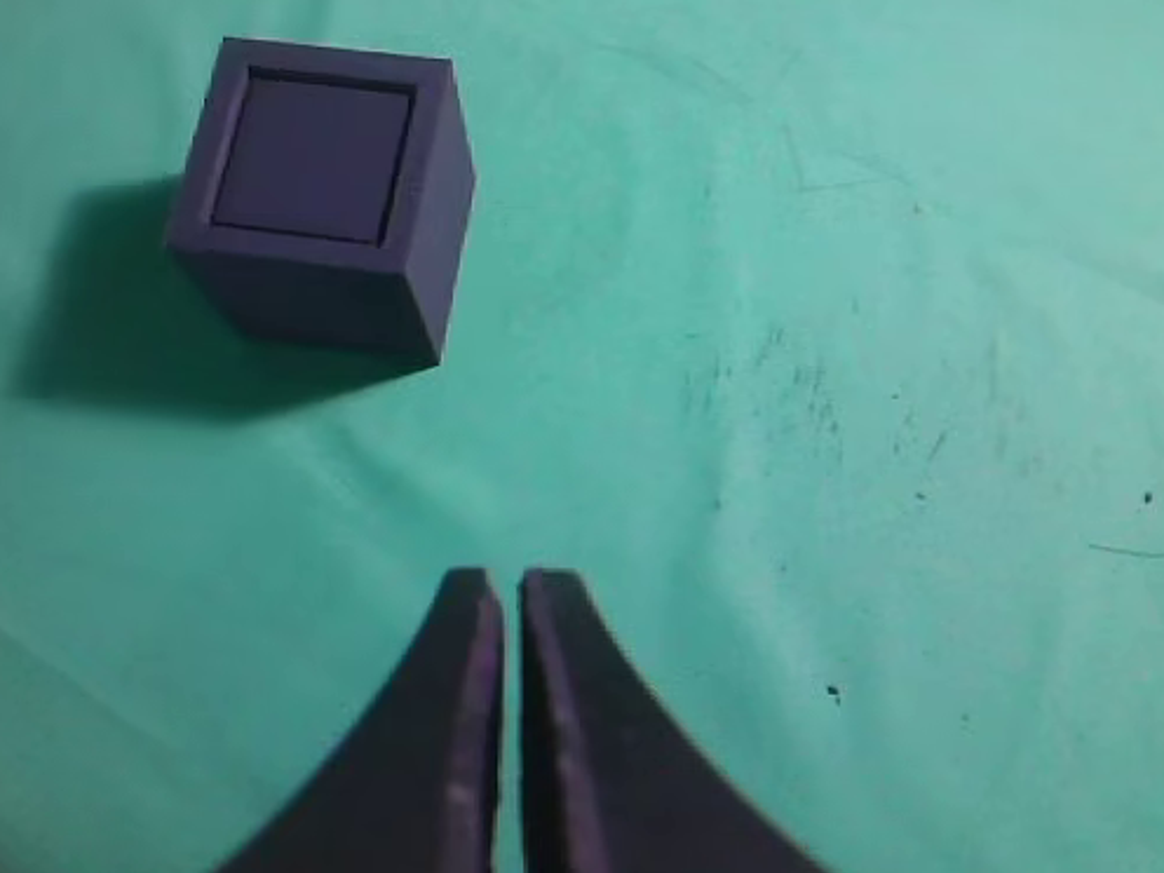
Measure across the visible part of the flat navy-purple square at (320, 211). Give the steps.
Actual size ≈ 10.6 cm
Edges: (301, 341), (345, 51)
Size in the image = sqrt((345 - 301)^2 + (341 - 51)^2) = 293 px
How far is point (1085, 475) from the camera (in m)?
0.394
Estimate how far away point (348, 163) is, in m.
0.374
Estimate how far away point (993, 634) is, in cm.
37.6
